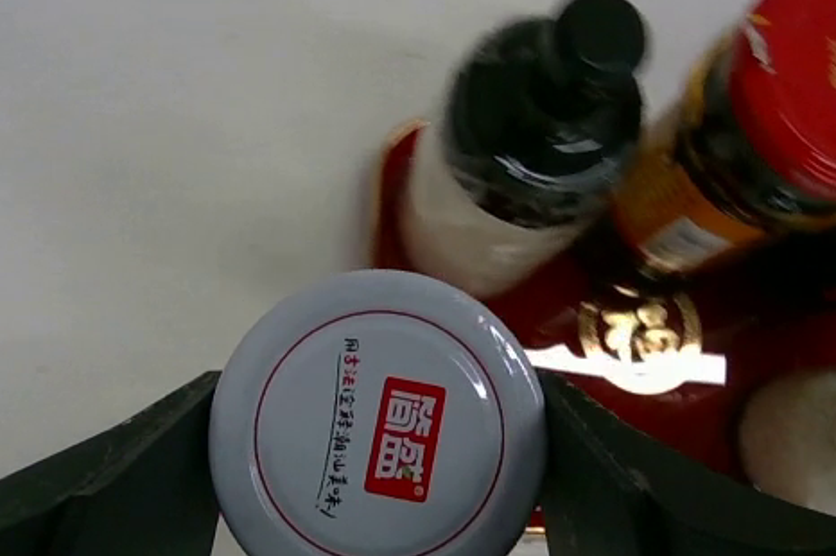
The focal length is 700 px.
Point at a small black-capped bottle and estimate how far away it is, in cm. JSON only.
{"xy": [517, 165], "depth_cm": 18.7}
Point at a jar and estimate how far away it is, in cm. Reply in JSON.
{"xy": [820, 113], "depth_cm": 17.4}
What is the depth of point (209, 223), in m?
0.289
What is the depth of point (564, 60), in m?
0.160
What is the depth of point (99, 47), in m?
0.298
